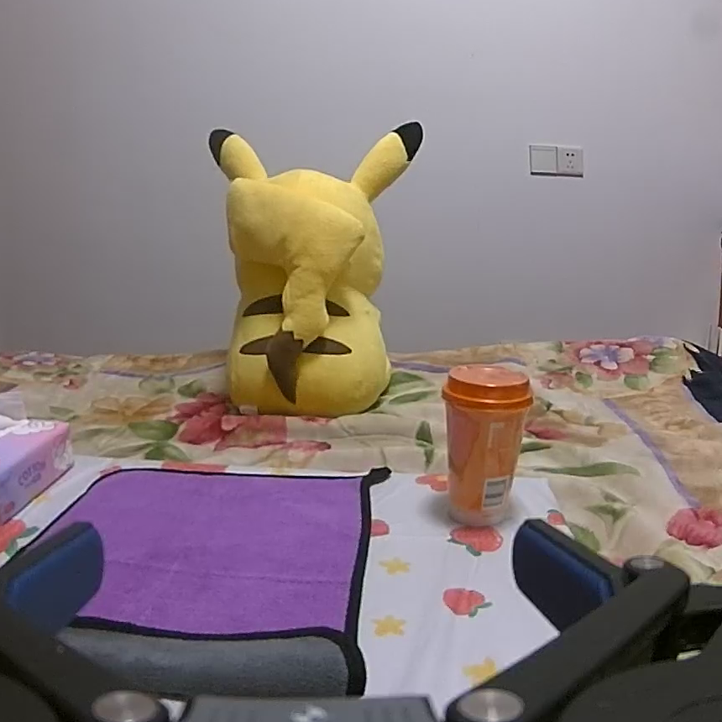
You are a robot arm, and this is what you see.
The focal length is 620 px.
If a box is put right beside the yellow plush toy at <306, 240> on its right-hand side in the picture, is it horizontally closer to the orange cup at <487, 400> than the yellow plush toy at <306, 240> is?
Yes
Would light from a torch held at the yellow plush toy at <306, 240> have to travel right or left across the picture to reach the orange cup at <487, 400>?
Right
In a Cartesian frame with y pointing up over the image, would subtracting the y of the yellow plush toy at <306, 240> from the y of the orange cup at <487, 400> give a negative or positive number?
Negative
